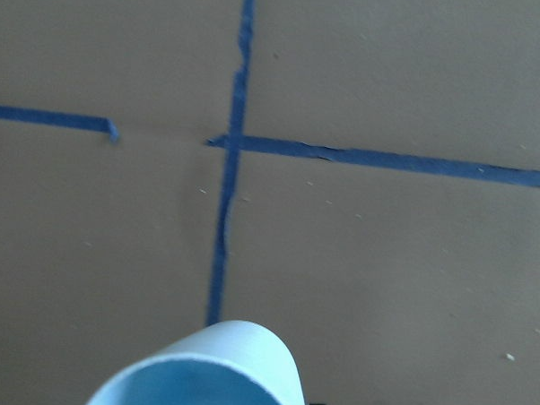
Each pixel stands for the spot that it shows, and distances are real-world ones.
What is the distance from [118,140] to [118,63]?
0.05m

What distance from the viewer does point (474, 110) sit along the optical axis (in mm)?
256

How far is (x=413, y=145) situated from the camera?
0.856 ft

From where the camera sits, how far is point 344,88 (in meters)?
0.27

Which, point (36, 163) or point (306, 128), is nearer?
point (306, 128)

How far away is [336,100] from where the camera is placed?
26.6 cm

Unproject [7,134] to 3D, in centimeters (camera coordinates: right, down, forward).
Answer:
(-18.9, -4.9, 29.8)

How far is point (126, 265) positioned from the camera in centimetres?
28.9

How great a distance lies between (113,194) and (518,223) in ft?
0.87

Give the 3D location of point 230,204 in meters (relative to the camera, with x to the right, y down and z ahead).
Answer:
(-0.027, 0.002, 0.278)

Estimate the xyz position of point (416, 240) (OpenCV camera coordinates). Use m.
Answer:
(0.093, 0.024, 0.263)

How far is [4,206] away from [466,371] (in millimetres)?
337

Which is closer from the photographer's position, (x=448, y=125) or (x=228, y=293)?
(x=448, y=125)

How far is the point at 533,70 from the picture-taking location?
251 mm

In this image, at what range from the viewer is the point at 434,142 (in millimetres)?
259

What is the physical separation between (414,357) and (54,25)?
33.2 cm

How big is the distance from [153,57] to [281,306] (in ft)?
0.62

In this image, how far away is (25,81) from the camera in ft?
0.97

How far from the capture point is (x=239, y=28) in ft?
0.90

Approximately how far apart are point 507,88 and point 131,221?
0.26 metres

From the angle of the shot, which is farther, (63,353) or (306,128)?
(63,353)
